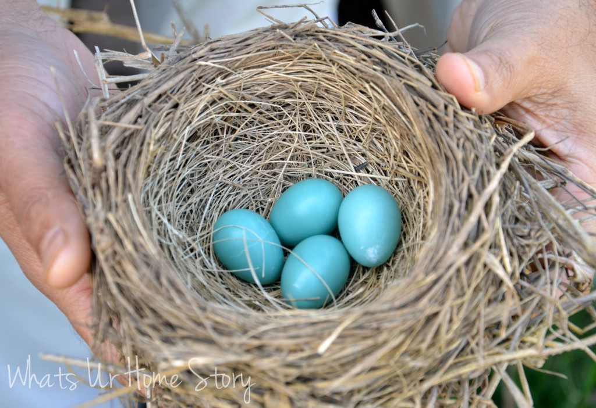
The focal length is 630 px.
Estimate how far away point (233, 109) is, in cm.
22.9
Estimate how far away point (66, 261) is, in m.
0.172
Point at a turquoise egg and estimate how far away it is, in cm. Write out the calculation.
Location: (369, 224)
Edge pixels: (367, 184), (372, 265)
Apparent size = sqrt((372 - 367)^2 + (265 - 184)^2) = 81 px
Actual size: about 2.7 cm
Distance = focal length * actual size / apparent size = 630 * 2.7 / 81 = 21.0 cm
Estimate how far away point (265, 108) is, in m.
0.234
